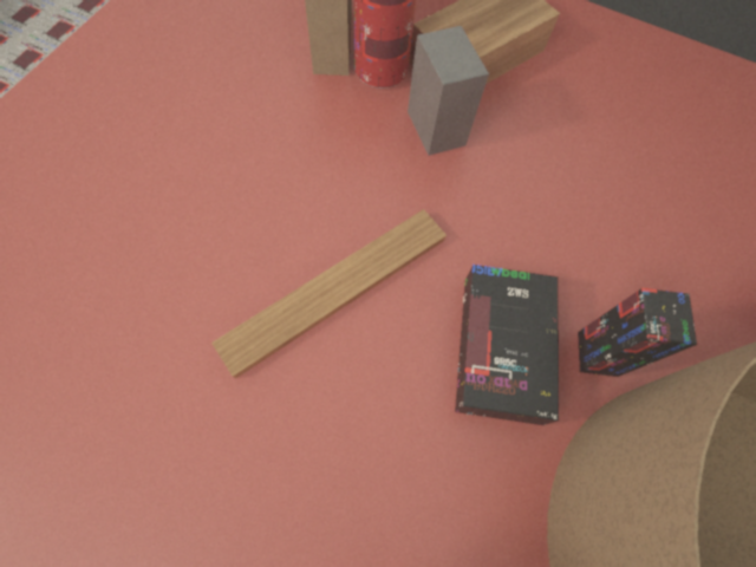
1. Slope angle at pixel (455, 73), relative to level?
1 degree
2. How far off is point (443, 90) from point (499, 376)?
21.9 cm
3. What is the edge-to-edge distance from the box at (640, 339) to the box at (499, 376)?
2.7 cm
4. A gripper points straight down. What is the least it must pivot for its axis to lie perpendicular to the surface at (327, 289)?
0 degrees
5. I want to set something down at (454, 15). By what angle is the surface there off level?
0 degrees
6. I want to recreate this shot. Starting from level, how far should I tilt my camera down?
67 degrees
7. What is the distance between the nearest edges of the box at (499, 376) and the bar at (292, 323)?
3.8 cm
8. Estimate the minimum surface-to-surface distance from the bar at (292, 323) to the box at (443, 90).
6.4 cm
